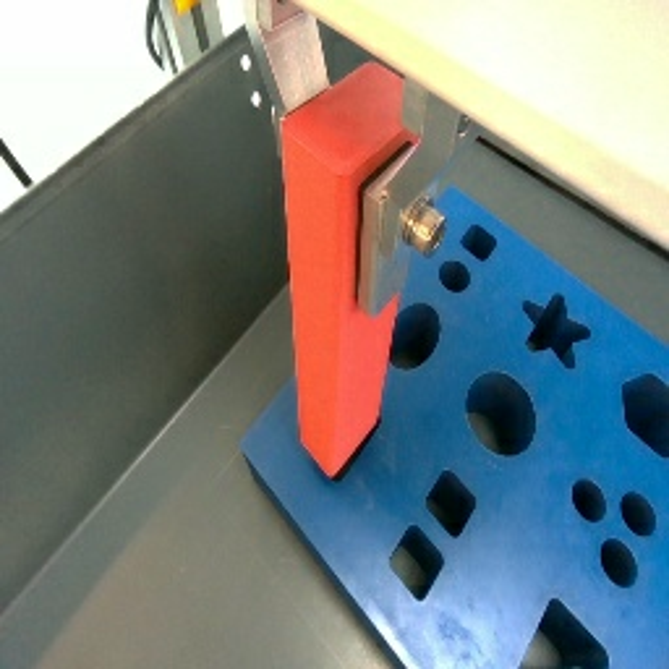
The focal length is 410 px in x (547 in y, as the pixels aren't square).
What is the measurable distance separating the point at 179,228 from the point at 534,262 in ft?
0.835

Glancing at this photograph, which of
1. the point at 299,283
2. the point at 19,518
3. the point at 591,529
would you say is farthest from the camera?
the point at 19,518

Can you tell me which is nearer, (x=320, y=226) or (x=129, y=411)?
(x=320, y=226)

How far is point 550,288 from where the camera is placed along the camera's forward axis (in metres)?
0.291

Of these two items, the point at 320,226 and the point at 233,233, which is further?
the point at 233,233

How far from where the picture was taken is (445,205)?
0.325 m

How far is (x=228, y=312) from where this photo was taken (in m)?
0.322

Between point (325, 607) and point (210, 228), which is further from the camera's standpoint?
point (210, 228)

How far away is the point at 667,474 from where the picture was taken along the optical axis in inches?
9.31

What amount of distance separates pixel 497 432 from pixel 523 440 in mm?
36

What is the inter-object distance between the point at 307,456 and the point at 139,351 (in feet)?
0.419

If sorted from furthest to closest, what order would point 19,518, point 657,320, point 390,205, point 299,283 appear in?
point 657,320
point 19,518
point 299,283
point 390,205

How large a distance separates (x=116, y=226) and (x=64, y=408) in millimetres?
91

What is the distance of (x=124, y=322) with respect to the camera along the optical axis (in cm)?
26.3

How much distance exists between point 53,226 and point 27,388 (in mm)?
72

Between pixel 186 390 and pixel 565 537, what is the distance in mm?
262

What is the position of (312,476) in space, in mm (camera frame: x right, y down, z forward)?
(-9, 63, 242)

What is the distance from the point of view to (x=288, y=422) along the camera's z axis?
0.256m

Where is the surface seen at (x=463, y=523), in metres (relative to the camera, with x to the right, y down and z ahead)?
(0.087, 0.091, 0.259)

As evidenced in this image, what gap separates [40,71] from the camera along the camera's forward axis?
502 mm

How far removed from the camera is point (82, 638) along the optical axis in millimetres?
254

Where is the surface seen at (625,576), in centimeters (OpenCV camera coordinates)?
(16.6, 10.1, 22.4)

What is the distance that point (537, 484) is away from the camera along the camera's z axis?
23.6cm
